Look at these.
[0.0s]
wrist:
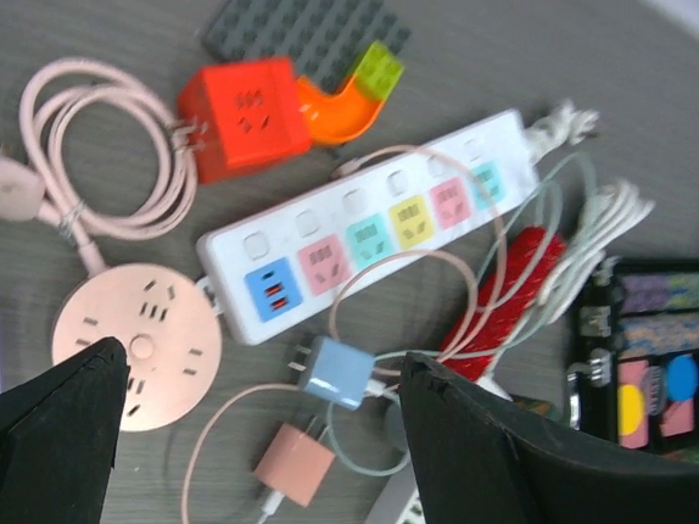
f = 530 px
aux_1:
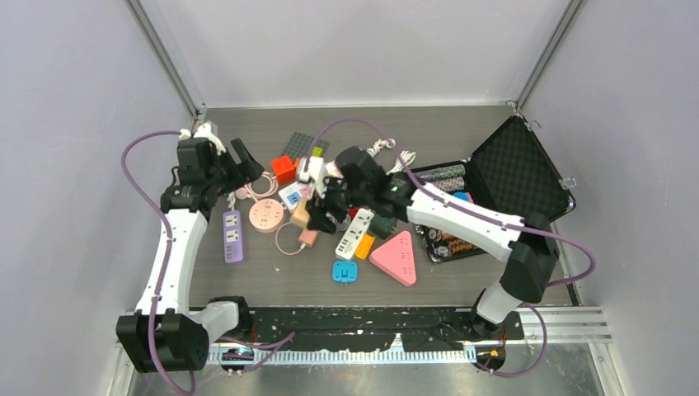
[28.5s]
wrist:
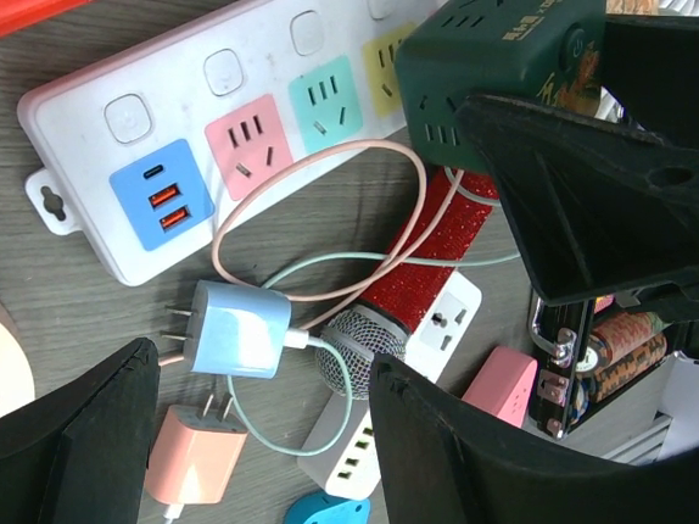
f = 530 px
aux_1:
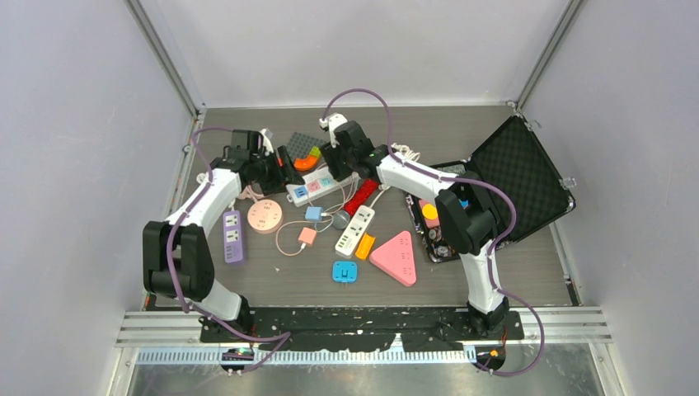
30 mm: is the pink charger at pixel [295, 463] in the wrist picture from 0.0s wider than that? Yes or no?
Yes
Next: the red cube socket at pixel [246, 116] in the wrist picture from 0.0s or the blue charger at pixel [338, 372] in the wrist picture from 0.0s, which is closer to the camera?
The red cube socket
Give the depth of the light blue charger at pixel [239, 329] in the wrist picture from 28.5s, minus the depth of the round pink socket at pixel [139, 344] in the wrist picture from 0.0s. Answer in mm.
-69 mm
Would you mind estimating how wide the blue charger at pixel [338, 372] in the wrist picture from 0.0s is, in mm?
48 mm
